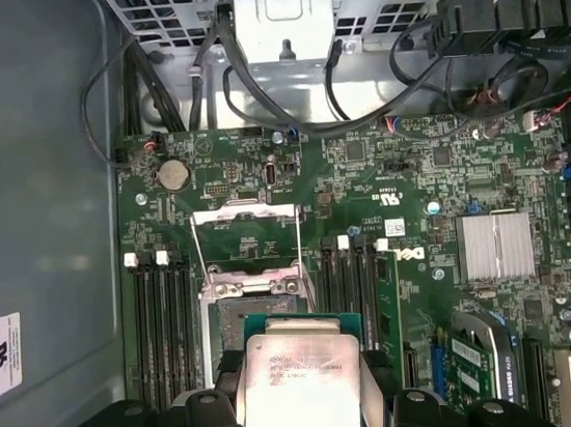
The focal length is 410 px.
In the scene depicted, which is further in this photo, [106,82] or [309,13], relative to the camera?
[106,82]

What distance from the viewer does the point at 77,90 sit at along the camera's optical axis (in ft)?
0.772

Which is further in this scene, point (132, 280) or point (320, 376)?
point (132, 280)

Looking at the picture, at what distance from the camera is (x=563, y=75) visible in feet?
0.890

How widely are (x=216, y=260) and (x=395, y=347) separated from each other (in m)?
0.125

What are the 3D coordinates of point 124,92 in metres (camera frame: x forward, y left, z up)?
(0.295, 0.117, 0.088)

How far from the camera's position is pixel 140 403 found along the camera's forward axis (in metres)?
0.109

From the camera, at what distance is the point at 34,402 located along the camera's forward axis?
179 millimetres

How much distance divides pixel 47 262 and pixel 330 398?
145 mm

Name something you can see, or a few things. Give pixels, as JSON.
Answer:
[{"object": "thin wire lever", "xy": [297, 239]}]

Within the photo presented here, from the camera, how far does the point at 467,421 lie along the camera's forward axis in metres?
0.107

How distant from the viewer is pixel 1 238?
163mm

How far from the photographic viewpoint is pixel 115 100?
11.21 inches

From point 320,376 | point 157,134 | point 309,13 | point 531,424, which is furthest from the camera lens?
point 157,134

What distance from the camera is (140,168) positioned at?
0.279 meters

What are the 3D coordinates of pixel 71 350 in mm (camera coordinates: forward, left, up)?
(212, 111, -71)

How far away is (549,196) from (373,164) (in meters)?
0.121

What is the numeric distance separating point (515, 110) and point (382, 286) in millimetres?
150
